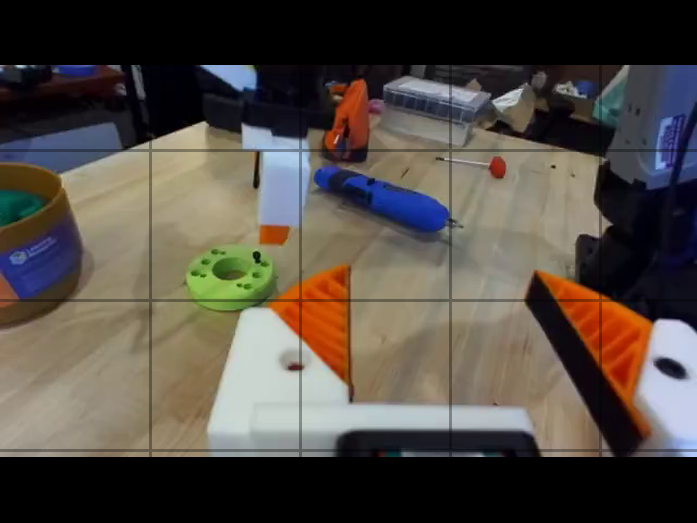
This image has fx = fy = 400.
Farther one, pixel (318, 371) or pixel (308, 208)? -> Pixel (308, 208).
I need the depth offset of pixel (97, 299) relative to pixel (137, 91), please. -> -1971 mm.
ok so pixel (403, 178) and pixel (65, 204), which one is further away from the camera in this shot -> Pixel (403, 178).
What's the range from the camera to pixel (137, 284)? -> 407 mm.
